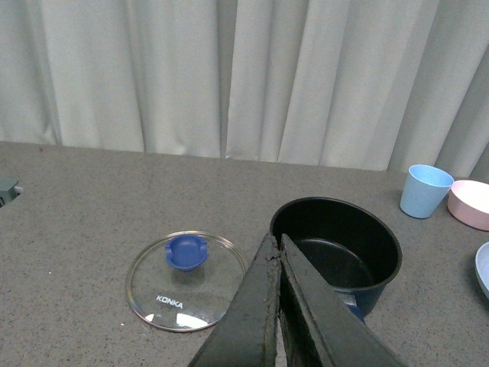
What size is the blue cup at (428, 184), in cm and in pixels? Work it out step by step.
Physical size: about 10.4 cm
Endpoints: (419, 218), (433, 167)
Apparent size = sqrt((433 - 419)^2 + (218 - 167)^2) = 53 px
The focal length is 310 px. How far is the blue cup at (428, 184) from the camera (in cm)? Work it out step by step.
Depth = focal length * physical size / apparent size = 310 * 10.4 / 53 = 60.8 cm
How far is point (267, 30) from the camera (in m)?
0.566
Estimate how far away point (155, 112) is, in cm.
68.6
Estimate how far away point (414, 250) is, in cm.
51.0
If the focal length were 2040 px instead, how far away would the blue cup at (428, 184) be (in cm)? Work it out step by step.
Depth = focal length * physical size / apparent size = 2040 * 10.4 / 53 = 400.3 cm
